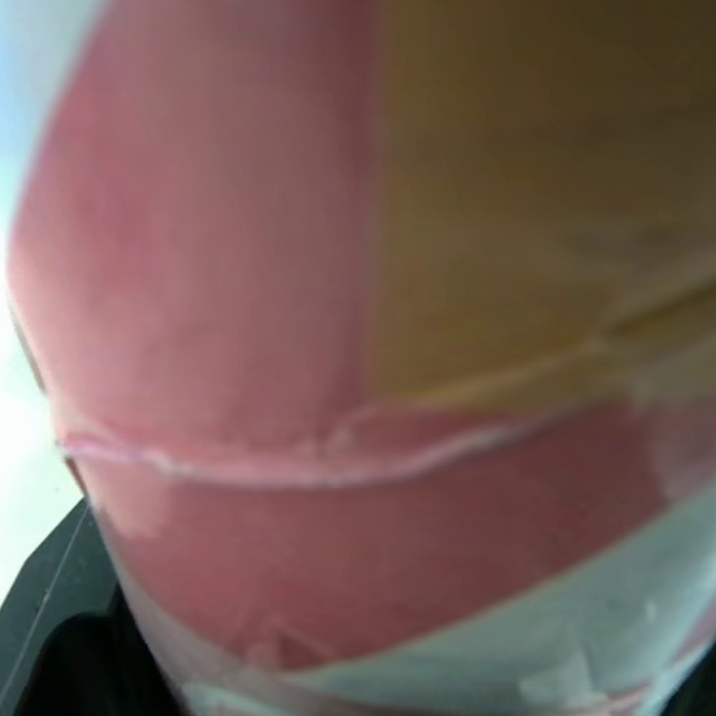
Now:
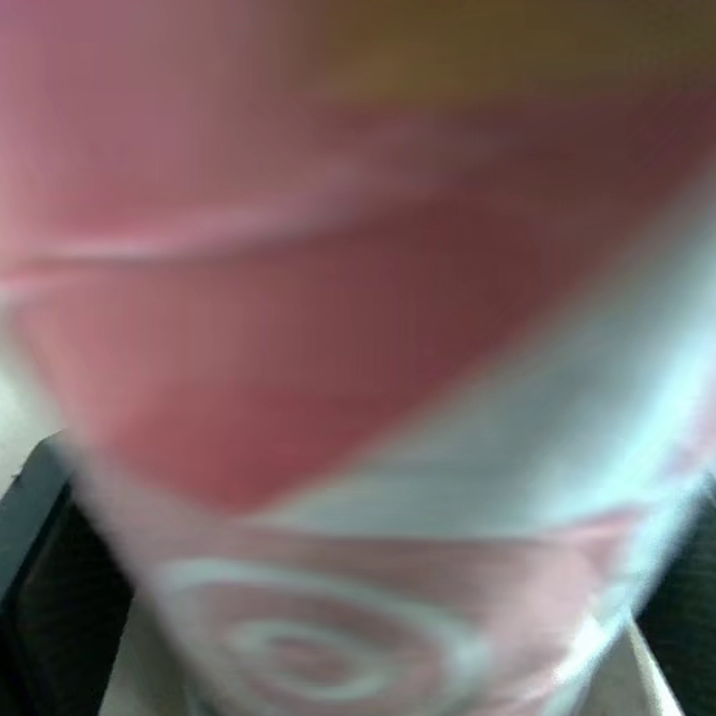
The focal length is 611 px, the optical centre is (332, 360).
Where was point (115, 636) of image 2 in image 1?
on the gripper
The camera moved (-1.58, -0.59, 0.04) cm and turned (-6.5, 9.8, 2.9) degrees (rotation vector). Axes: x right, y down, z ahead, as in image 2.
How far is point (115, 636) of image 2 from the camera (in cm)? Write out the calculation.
In image 1: it moves with the camera, so can't triangulate
Depth ≈ 7.2 cm
